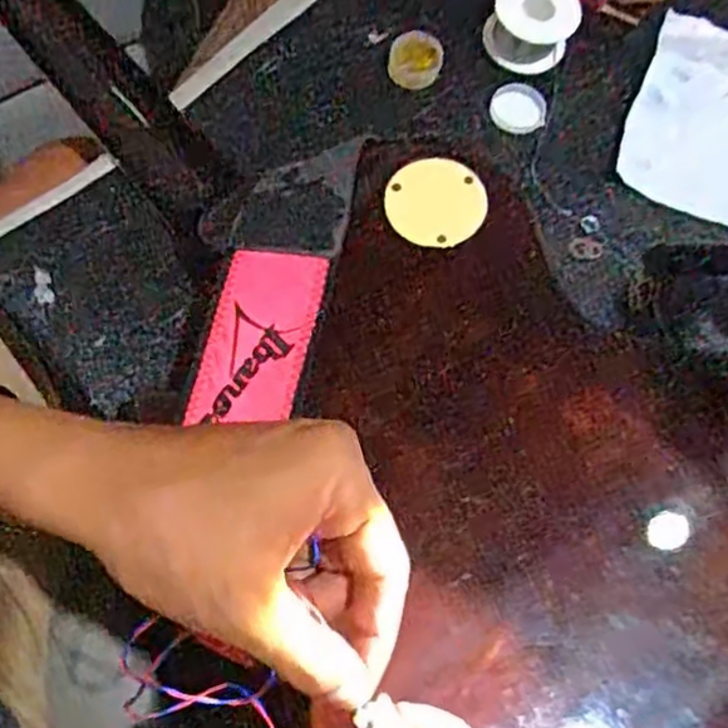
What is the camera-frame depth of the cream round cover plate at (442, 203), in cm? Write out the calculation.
Edge pixels: (383, 203), (488, 203)
True size across the view ≈ 5.4 cm
Size in pixels = 488 - 383 = 105 px
Focal length ≈ 790 px
Distance = focal length · true size / size in pixels = 790 · 5.4 / 105 = 40.6 cm
